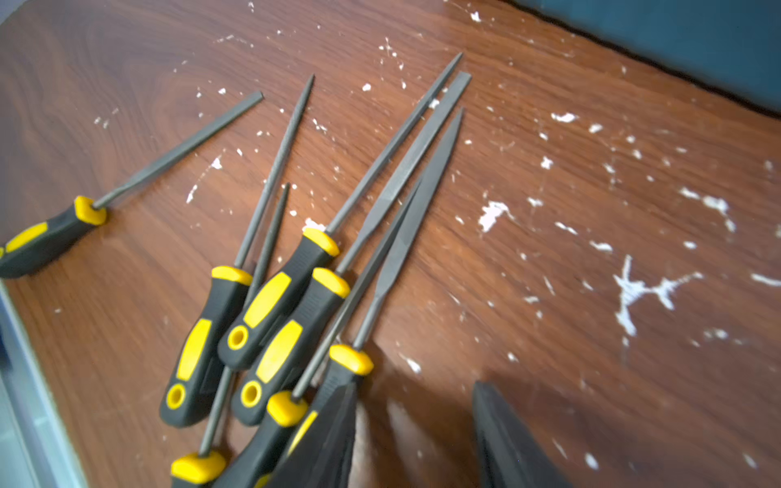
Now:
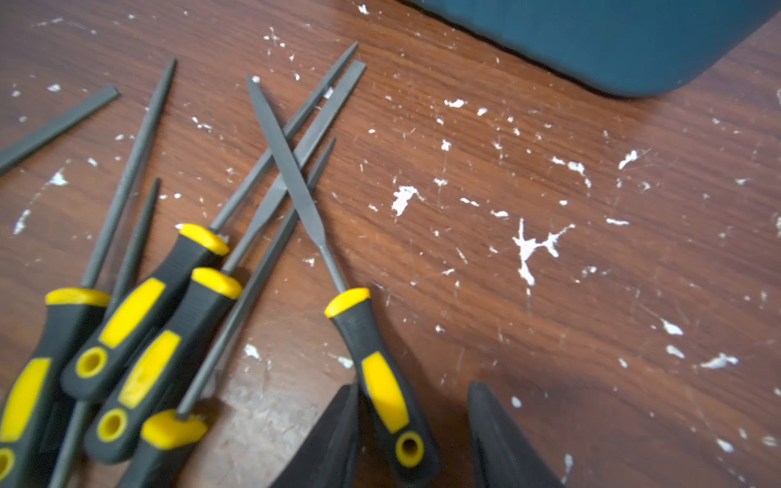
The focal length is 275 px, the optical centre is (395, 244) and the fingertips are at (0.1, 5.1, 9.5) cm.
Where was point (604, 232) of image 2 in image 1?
[746, 291]
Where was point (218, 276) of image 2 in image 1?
[332, 276]
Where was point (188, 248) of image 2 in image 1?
[309, 248]
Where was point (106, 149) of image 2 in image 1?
[249, 142]
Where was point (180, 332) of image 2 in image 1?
[302, 323]
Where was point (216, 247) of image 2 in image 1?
[330, 249]
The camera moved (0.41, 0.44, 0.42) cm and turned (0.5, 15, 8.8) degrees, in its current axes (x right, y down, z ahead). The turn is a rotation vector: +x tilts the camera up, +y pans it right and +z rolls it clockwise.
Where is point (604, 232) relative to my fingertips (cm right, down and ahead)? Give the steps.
Same point in image 1: (746, 291)
Lens distortion: small, but non-square pixels can throw off triangulation
Depth by eye ≈ 12.2 cm
Right of the camera = (x - centre x) · depth / focal length = (604 - 395) · 12.2 / 275 = 9.3 cm
Down from the camera = (y - centre y) · depth / focal length = (232 - 244) · 12.2 / 275 = -0.5 cm
Offset = (right, down, depth) - fingertips = (9.3, -0.5, 12.2) - (0.1, 5.1, 9.5) = (9.2, -5.6, 2.7) cm
Between the fingers? no
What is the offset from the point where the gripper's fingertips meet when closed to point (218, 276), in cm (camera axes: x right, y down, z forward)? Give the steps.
Same point in image 1: (332, 276)
Lens distortion: small, but non-square pixels can throw off triangulation
Depth by eye ≈ 10.2 cm
Right of the camera = (x - centre x) · depth / focal length = (218 - 395) · 10.2 / 275 = -6.6 cm
Down from the camera = (y - centre y) · depth / focal length = (276 - 244) · 10.2 / 275 = 1.2 cm
Offset = (right, down, depth) - fingertips = (-6.6, 1.2, 10.2) - (0.1, 5.1, 9.5) = (-6.7, -3.9, 0.7) cm
Between the fingers? no
